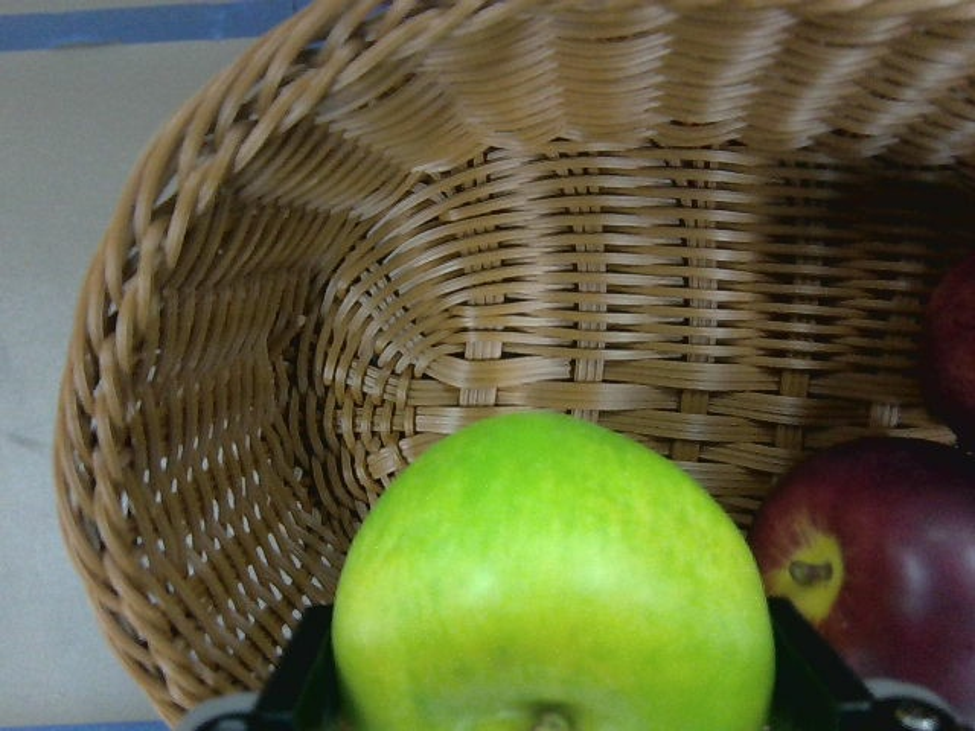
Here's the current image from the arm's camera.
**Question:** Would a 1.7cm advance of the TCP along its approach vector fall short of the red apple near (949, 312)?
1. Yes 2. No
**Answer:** 1. Yes

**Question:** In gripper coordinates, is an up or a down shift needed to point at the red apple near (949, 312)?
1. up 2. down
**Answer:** 1. up

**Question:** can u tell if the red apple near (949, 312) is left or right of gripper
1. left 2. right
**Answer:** 2. right

